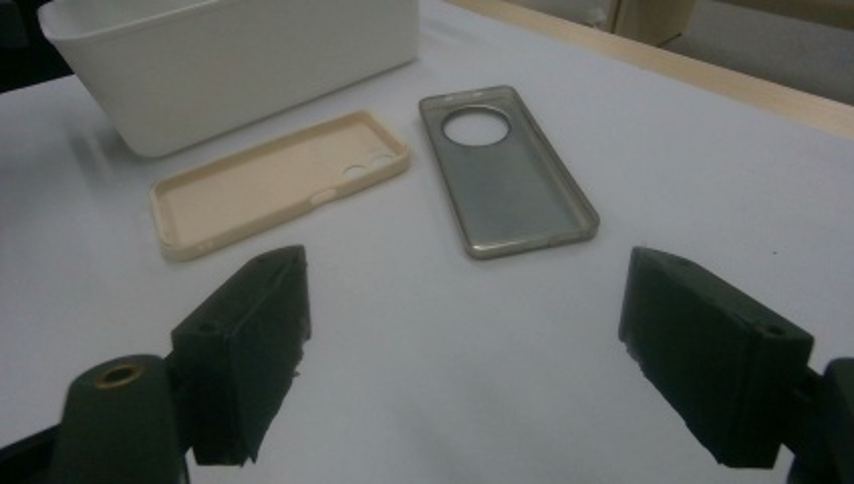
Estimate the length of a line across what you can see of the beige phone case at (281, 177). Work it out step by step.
True size ≈ 16.7 cm
Opposite edges: (157, 227), (391, 133)
Apparent size = sqrt((391 - 157)^2 + (227 - 133)^2) = 252 px
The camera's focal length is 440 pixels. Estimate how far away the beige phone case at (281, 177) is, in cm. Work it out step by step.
Distance from the camera = focal length * true size / apparent size = 440 * 16.7 / 252 = 29.2 cm
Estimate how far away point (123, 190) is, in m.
0.31
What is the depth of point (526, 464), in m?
0.17
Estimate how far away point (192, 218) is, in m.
0.28
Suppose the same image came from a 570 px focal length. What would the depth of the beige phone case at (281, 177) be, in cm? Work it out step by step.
Distance from the camera = focal length * true size / apparent size = 570 * 16.7 / 252 = 37.8 cm
